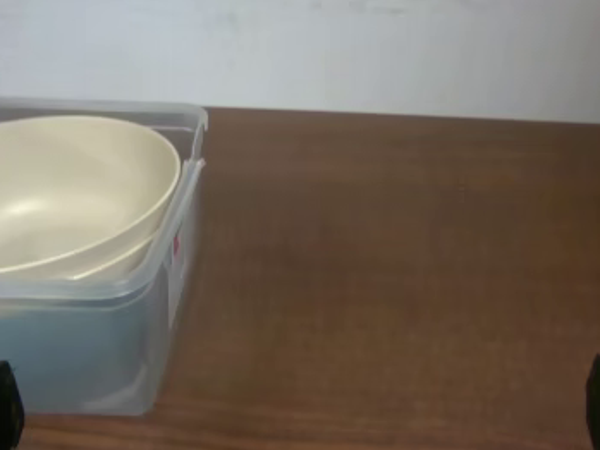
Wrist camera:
The straight-line distance between the gripper tips and the container at (81, 334) is 17.2 centimeters.
